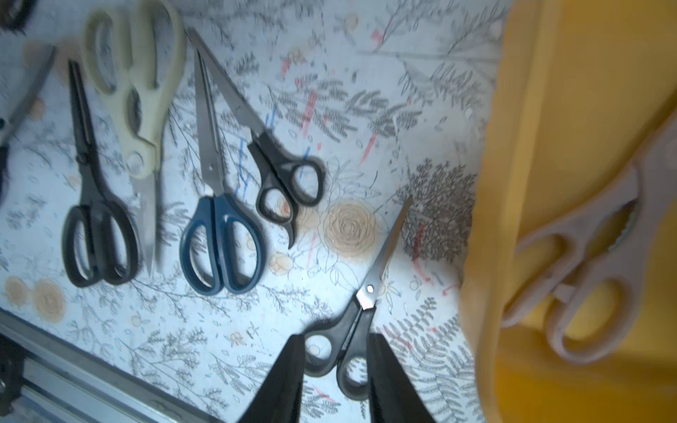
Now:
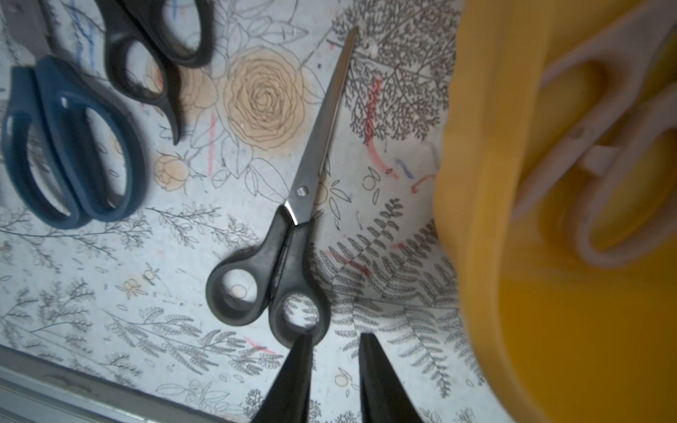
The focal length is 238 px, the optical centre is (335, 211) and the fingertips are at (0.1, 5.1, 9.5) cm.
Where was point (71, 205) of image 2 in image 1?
[215, 281]
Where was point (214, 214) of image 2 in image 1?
[305, 294]
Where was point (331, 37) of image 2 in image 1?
[395, 198]
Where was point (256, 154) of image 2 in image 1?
[340, 259]
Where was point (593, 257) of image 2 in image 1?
[565, 355]
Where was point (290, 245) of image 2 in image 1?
[358, 323]
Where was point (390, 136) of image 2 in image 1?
[429, 258]
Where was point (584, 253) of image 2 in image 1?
[559, 352]
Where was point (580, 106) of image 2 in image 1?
[550, 257]
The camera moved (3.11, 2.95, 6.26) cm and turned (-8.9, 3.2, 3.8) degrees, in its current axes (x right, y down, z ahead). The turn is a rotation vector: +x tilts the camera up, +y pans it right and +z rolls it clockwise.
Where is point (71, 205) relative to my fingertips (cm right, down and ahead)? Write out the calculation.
In image 1: (215, 281)
Lens distortion: small
Without the rotation = (215, 281) rotated by (8.9, -3.2, -3.8) degrees = (206, 252)
Shift in x = 206 - 71 = 135 px
Pixels from centre = 206 - 335 = -129 px
Depth = (focal length * move right - pixels from centre * move ahead) / shift = (238 * 3.11 - (-129) * 6.26) / 135 = (740.18 - (-807.54)) / 135 = 1547.72 / 135 = 11.5 cm
Right of the camera = (x - centre x) * depth / focal length = (71 - 335) * 11.5 / 238 = -12.8 cm
Down from the camera = (y - centre y) * depth / focal length = (205 - 211) * 11.5 / 238 = -0.3 cm
From the fingertips = (right, down, depth) - fingertips = (-12.8, -0.3, 11.5) - (0.1, 5.1, 9.5) = (-12.9, -5.4, 2.0) cm
Would closing now pinch that exact spot? no
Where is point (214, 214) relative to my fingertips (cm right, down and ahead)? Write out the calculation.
In image 1: (305, 294)
Lens distortion: small
Without the rotation = (305, 294) rotated by (8.9, -3.2, -3.8) degrees = (297, 257)
Shift in x = 297 - 214 = 83 px
Pixels from centre = 297 - 335 = -38 px
Depth = (focal length * move right - pixels from centre * move ahead) / shift = (238 * 3.11 - (-38) * 6.26) / 83 = (740.18 - (-237.88)) / 83 = 978.06 / 83 = 11.8 cm
Right of the camera = (x - centre x) * depth / focal length = (214 - 335) * 11.8 / 238 = -6.0 cm
Down from the camera = (y - centre y) * depth / focal length = (214 - 211) * 11.8 / 238 = 0.1 cm
From the fingertips = (right, down, depth) - fingertips = (-6.0, 0.1, 11.8) - (0.1, 5.1, 9.5) = (-6.1, -5.0, 2.3) cm
Would closing now pinch that exact spot? no
